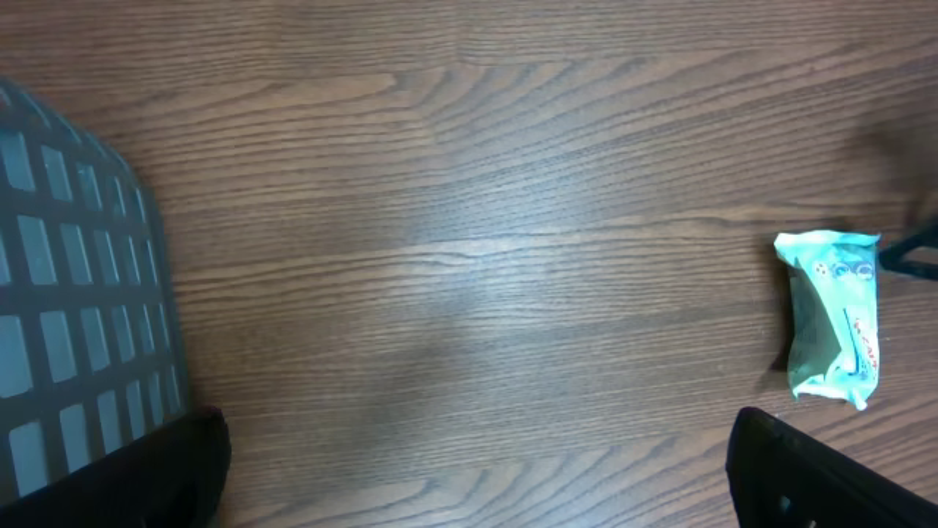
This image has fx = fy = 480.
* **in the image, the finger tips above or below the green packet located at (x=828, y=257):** Below
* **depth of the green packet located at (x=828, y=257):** 34.6 cm
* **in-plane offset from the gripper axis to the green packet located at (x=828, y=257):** Right 26.4 cm and down 7.5 cm
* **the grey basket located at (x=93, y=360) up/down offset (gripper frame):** Down 5.1 cm
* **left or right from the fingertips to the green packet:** Right
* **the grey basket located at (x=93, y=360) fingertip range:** 18.8 cm
